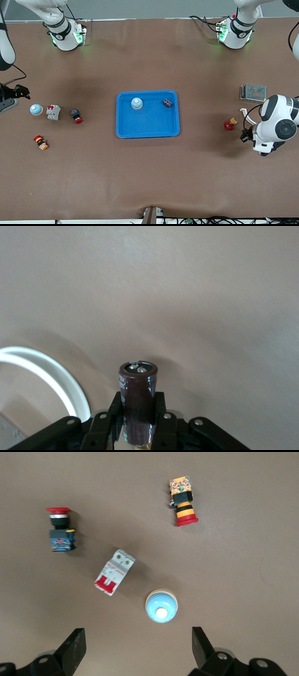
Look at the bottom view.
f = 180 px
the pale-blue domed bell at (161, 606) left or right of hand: right
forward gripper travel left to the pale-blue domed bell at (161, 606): 0.163 m
